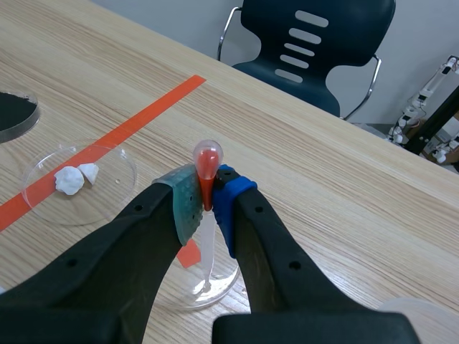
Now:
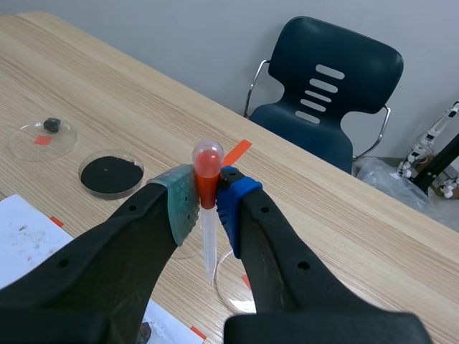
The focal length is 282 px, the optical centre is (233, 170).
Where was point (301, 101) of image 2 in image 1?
[281, 57]
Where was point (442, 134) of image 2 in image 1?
[435, 94]
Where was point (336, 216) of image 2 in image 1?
[318, 165]
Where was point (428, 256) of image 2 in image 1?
[441, 211]
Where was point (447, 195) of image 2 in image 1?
[439, 160]
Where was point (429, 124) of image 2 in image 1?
[421, 84]
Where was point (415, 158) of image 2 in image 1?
[406, 122]
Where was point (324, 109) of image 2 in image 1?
[307, 65]
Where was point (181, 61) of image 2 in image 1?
[141, 15]
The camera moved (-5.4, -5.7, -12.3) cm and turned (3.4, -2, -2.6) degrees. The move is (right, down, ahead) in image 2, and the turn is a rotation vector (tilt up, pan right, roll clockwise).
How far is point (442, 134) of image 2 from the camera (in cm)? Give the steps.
Same point in image 1: (435, 94)
Lens distortion: small
Without the rotation = (435, 94) rotated by (-3.4, 2, 2.6) degrees = (450, 119)
Parallax in y = 119 - 134 = -15 px
Pixels from centre = 119 - 170 = -51 px
Depth = (focal length * move down - pixels from centre * move ahead) / parallax = (282 * (-5.7) - (-51) * (-12.3)) / (-15) = (-1607.4 - 627.3) / (-15) = -2234.7 / (-15) = 149.0 cm
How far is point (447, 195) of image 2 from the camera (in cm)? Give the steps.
Same point in image 1: (439, 160)
Lens distortion: small
Without the rotation = (439, 160) rotated by (-3.4, 2, 2.6) degrees = (455, 187)
Parallax in x = 455 - 447 = 8 px, too small to triangulate
Depth ≈ 158.2 cm
